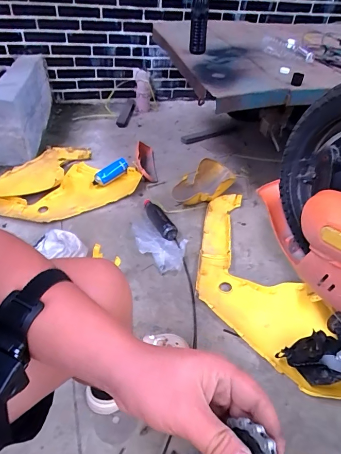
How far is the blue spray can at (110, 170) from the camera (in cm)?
149.8
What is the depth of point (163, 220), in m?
1.289
